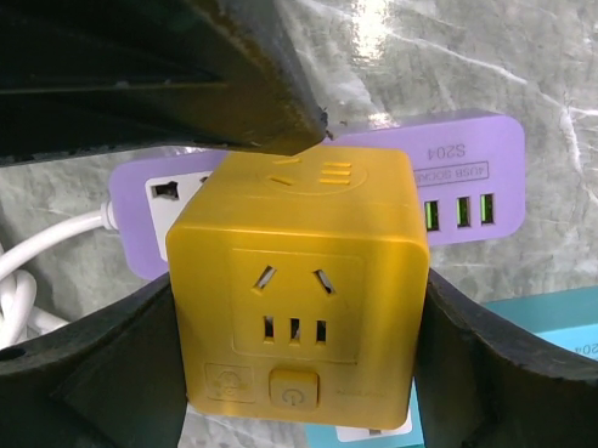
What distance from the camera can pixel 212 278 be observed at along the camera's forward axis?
110mm

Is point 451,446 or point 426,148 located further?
point 426,148

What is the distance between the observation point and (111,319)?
98 millimetres

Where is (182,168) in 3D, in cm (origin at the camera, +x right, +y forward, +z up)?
(-4.3, 18.0, 2.1)

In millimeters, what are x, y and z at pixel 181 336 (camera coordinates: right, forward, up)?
(-29, 122, -28)

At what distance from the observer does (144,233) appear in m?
0.19

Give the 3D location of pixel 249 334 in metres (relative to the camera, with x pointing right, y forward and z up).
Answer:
(-0.012, 0.115, -0.026)

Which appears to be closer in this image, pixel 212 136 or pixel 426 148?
pixel 212 136

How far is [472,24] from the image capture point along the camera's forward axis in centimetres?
19.1

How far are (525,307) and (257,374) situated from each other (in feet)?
0.50

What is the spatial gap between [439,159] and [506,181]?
0.092 feet

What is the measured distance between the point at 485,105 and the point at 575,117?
41 mm

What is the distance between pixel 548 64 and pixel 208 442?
0.24 metres

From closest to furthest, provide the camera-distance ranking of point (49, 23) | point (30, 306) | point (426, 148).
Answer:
1. point (49, 23)
2. point (426, 148)
3. point (30, 306)

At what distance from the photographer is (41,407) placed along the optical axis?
6.7cm

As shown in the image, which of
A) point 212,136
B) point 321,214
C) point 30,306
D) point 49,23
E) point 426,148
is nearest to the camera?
point 49,23

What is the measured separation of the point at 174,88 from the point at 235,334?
66 mm

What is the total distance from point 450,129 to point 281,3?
8.5cm

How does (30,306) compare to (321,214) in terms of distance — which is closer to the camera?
(321,214)

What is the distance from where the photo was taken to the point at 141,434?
0.328 feet

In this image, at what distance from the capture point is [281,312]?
112 millimetres

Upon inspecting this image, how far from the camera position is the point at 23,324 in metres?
0.20

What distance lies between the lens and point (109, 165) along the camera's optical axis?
0.21 metres
